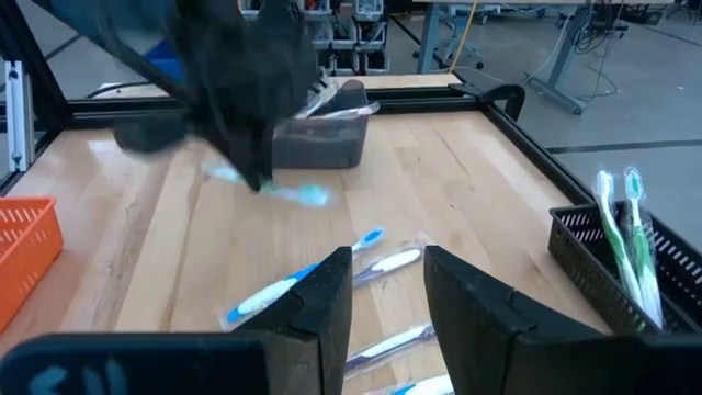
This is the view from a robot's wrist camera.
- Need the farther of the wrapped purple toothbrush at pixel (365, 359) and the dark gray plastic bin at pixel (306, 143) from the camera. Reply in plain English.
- The dark gray plastic bin is further.
